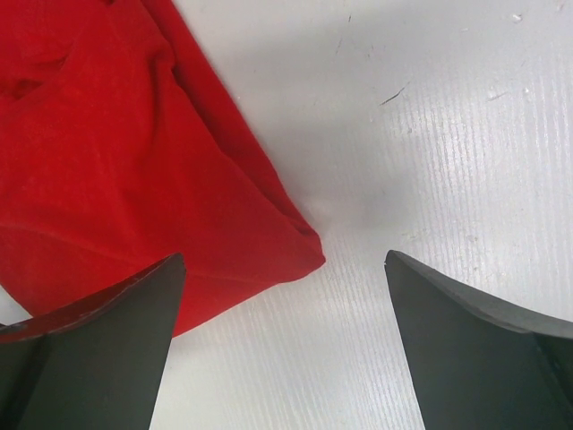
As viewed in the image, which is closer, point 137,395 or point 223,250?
point 137,395

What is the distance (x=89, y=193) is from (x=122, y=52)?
0.292 ft

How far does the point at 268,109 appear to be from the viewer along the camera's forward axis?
200 mm

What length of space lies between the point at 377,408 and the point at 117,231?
8.23 inches

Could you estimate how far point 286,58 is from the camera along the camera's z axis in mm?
190

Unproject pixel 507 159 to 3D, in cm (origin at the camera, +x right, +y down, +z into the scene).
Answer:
(11.5, -3.1, 18.0)

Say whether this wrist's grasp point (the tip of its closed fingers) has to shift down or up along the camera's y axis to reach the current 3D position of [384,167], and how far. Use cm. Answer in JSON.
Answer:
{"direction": "up", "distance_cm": 4.7}

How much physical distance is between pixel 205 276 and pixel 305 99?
0.402 feet

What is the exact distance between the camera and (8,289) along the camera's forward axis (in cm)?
26.4

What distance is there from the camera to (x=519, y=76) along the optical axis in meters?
0.17

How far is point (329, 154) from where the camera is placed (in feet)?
0.65

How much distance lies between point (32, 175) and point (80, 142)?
4.4 centimetres

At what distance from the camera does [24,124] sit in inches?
8.39

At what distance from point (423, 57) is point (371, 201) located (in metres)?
0.08

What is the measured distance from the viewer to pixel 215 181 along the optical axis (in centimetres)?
20.1

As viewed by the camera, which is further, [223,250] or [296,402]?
[296,402]

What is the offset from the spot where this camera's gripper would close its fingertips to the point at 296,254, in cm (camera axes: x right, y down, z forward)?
(0.7, 0.3, 5.8)

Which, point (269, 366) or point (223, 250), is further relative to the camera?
point (269, 366)

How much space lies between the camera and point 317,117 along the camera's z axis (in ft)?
0.64

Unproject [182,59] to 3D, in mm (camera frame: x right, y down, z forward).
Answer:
(-59, -90, 195)

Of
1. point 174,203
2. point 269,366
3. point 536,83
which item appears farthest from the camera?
point 269,366

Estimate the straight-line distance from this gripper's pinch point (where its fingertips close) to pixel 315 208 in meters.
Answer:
0.07

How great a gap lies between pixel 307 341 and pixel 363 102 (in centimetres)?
15.4

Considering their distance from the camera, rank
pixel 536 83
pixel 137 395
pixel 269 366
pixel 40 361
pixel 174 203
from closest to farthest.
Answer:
pixel 40 361
pixel 137 395
pixel 536 83
pixel 174 203
pixel 269 366

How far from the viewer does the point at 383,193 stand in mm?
198

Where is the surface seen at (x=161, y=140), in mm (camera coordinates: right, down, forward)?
(-72, -46, 200)

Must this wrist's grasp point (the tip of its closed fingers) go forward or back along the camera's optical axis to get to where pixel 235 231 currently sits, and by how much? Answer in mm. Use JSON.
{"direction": "forward", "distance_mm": 58}
